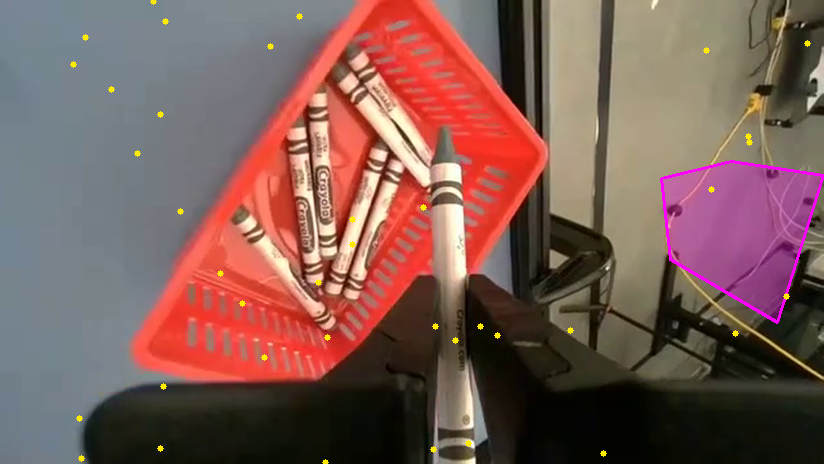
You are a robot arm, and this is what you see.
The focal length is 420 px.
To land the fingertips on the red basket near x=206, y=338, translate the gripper 0.088 metres left, 0.039 metres down and 0.039 metres forward.
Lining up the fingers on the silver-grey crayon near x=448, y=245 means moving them 0.002 metres left and 0.016 metres up.
